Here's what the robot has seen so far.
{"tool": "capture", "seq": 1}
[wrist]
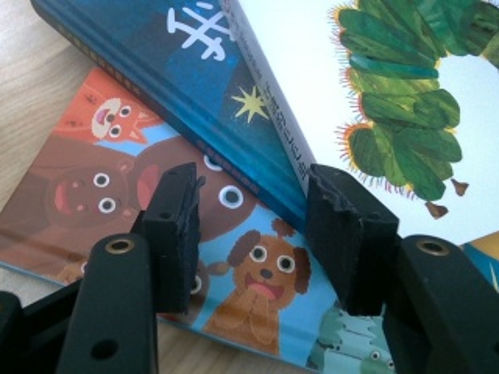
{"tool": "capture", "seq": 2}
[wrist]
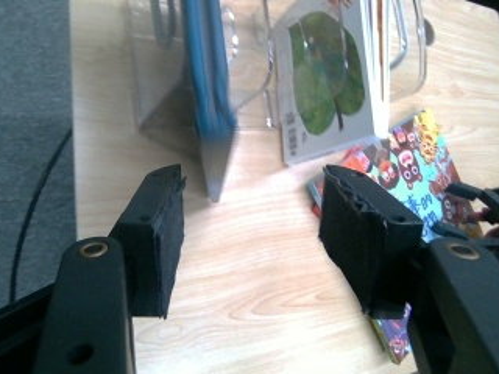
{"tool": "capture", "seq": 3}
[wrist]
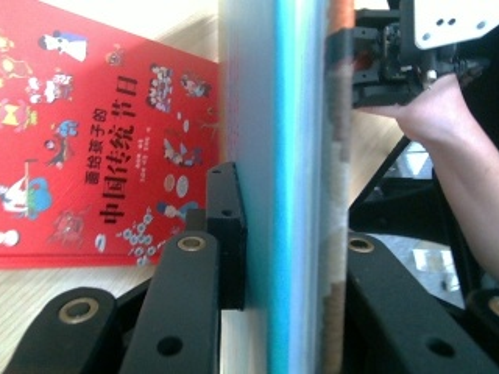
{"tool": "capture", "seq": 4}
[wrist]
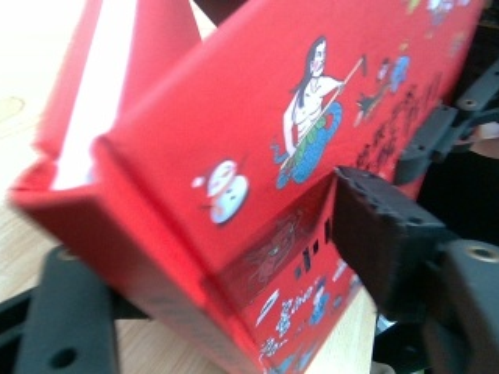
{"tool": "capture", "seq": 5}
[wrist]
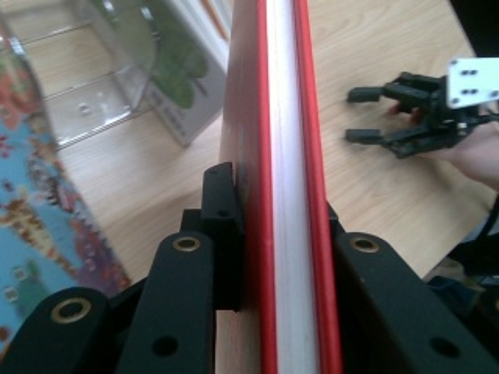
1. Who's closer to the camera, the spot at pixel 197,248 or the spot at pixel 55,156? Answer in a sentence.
Measured from the camera, the closer of the spot at pixel 197,248 and the spot at pixel 55,156 is the spot at pixel 197,248.
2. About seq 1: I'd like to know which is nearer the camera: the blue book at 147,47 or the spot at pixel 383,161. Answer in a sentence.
In the depth comparison of the blue book at 147,47 and the spot at pixel 383,161, the closer one is the spot at pixel 383,161.
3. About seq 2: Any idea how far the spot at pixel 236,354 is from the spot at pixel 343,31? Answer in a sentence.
In the real scene, the spot at pixel 236,354 and the spot at pixel 343,31 are separated by 337 mm, point to point.
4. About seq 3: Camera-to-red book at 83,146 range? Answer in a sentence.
The camera depth at the red book at 83,146 is 230 mm.
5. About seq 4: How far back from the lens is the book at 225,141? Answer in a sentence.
The book at 225,141 lies at roughly 65 mm from the camera.
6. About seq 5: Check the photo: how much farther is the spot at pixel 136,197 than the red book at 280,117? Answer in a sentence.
Along the optical axis, the spot at pixel 136,197 is offset behind the red book at 280,117 by 235 mm.
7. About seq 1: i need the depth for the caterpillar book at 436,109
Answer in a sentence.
The caterpillar book at 436,109 has a depth from the camera of 115 mm.
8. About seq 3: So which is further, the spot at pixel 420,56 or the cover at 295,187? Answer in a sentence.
Between the spot at pixel 420,56 and the cover at 295,187, the more distant from the lens is the spot at pixel 420,56.
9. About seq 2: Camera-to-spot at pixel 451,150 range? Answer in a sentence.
In camera coordinates, the spot at pixel 451,150 has a depth of 588 mm.
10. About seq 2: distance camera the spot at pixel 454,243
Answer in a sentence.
The camera is separated from the spot at pixel 454,243 by 74 mm.
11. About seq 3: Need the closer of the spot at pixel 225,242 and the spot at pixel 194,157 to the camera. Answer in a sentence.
Of the spot at pixel 225,242 and the spot at pixel 194,157, the camera is closer to the spot at pixel 225,242.
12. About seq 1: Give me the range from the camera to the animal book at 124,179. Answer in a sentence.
The z-distance from the camera to the animal book at 124,179 is 116 mm.
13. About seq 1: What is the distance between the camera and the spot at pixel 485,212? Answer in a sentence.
The spot at pixel 485,212 lies at roughly 101 mm from the camera.
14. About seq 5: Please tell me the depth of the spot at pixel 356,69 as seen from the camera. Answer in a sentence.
The camera is separated from the spot at pixel 356,69 by 476 mm.
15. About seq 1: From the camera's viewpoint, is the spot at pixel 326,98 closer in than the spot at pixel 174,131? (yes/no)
Yes
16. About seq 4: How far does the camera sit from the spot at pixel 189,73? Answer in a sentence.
The spot at pixel 189,73 lies at roughly 54 mm from the camera.
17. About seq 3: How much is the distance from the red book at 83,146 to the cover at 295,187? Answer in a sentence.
In the real scene, the red book at 83,146 and the cover at 295,187 are separated by 216 mm, point to point.
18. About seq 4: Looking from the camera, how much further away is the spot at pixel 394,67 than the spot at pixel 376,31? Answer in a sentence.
Taking the spot at pixel 376,31 as the reference, the spot at pixel 394,67 is farther away by 21 mm.
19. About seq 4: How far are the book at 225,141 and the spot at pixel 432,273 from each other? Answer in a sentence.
The vector from the book at 225,141 to the spot at pixel 432,273 has a length of 54 mm.
